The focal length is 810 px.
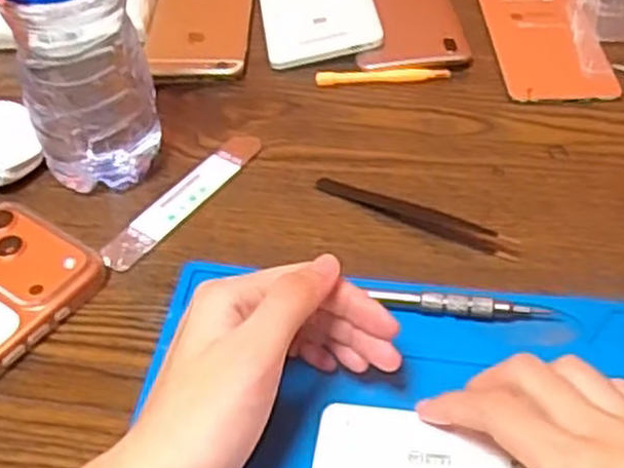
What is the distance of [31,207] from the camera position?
17.08 inches

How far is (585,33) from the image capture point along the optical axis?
53.9 centimetres

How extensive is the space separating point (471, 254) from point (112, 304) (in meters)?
0.180

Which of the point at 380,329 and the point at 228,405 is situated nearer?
the point at 228,405

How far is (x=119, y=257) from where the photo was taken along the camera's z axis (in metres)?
0.417

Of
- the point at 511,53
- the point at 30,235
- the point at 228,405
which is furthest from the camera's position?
the point at 511,53

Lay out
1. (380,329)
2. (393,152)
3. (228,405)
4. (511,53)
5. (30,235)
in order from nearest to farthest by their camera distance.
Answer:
(228,405), (380,329), (30,235), (393,152), (511,53)

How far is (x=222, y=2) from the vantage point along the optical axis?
1.865 ft

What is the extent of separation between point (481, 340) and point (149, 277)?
0.166 metres

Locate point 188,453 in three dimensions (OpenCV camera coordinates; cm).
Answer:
(-4.2, 7.5, 28.1)

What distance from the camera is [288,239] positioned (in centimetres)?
42.3

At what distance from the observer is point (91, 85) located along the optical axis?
40.1cm

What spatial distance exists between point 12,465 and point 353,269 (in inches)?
7.02

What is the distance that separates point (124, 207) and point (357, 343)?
0.572 feet

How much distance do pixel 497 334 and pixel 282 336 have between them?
130mm

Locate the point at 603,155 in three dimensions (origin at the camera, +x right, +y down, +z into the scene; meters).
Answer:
(0.166, -0.045, 0.457)

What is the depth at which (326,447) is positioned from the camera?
32.7cm

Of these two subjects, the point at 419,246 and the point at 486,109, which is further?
the point at 486,109

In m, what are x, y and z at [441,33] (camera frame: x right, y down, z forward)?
(0.085, -0.131, 0.526)

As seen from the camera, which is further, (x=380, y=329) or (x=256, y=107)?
(x=256, y=107)

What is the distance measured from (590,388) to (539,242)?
0.409 ft

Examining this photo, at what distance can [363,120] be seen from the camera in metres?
0.486

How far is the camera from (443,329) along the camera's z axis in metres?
0.377
